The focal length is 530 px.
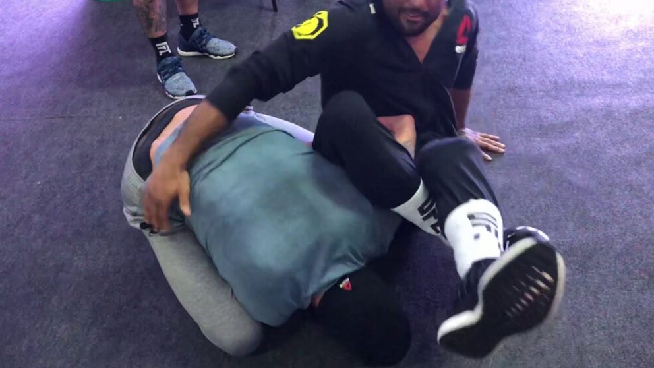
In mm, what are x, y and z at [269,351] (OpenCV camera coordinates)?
(-115, 335, 1055)

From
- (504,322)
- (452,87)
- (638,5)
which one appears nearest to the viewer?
(504,322)

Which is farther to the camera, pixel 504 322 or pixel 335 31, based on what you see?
pixel 335 31

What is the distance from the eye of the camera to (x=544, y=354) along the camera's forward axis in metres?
1.01

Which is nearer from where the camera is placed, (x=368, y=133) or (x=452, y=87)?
(x=368, y=133)

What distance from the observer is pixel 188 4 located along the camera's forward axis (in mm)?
1835

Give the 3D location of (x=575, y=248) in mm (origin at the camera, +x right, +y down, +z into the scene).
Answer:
(554, 143, 1178)

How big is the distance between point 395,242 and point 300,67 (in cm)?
45

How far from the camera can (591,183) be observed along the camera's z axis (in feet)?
4.34

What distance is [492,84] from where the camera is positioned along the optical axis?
1.64m

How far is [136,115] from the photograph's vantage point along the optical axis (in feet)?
5.44

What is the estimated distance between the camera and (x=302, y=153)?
40.5 inches

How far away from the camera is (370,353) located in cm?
96

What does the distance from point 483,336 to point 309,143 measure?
0.57 metres

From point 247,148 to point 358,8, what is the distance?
0.35m

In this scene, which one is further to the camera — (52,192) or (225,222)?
(52,192)

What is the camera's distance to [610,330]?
103 centimetres

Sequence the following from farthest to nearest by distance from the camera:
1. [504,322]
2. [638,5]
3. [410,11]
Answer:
1. [638,5]
2. [410,11]
3. [504,322]

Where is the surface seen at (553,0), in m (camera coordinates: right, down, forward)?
(0.86, -0.69, 2.01)

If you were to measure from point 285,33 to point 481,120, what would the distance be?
73cm

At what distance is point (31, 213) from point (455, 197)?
1.09 meters

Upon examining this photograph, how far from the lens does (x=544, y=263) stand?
782mm

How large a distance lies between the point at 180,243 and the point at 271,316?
0.80 ft
